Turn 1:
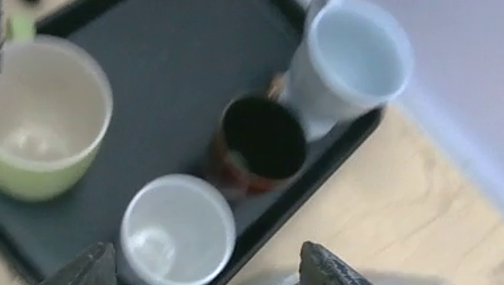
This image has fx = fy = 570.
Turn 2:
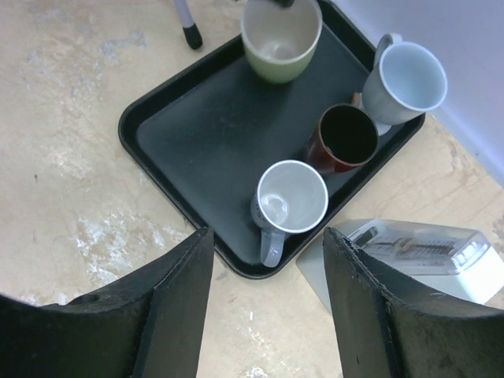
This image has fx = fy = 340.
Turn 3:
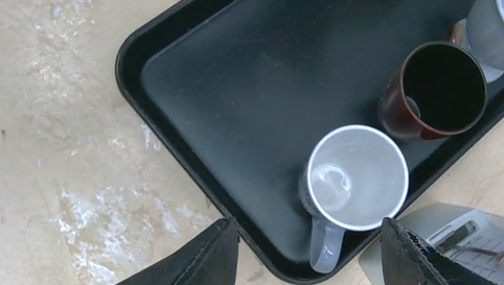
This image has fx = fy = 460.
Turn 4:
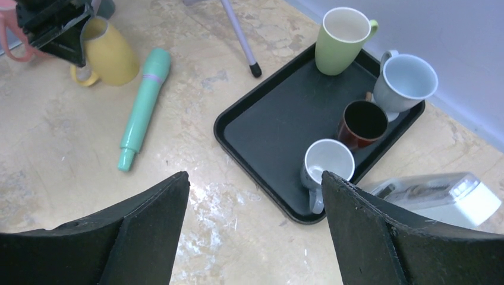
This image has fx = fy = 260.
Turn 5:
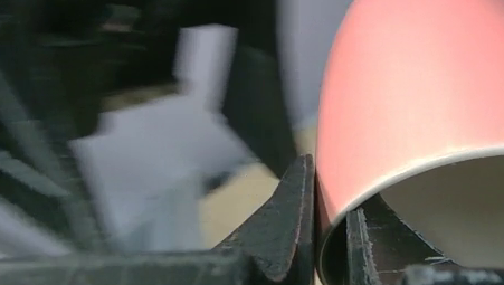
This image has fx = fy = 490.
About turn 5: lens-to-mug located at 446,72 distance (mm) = 107
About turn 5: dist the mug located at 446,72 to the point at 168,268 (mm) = 90
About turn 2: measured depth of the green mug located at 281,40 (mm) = 413
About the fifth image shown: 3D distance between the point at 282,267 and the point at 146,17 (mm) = 173
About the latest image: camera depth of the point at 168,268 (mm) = 36
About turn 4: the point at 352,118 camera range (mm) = 420
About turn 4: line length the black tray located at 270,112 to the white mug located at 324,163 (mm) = 139
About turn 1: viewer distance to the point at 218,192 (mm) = 441
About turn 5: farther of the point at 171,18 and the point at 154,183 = point at 154,183
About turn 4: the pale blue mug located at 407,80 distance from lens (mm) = 434
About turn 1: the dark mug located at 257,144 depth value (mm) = 432
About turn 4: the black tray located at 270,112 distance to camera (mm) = 480
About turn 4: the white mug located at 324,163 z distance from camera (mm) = 413
